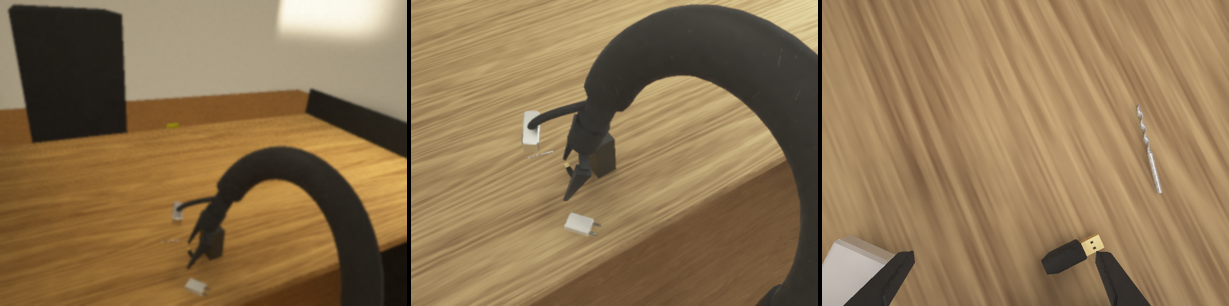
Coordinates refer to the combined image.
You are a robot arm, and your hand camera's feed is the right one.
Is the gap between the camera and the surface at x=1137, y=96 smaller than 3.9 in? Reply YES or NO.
NO
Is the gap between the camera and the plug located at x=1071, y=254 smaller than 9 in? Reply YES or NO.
YES
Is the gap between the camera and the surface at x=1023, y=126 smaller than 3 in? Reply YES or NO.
NO
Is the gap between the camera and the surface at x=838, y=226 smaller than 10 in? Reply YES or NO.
YES
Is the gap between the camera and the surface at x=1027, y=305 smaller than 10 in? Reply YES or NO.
YES
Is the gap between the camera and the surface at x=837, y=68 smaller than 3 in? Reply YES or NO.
NO
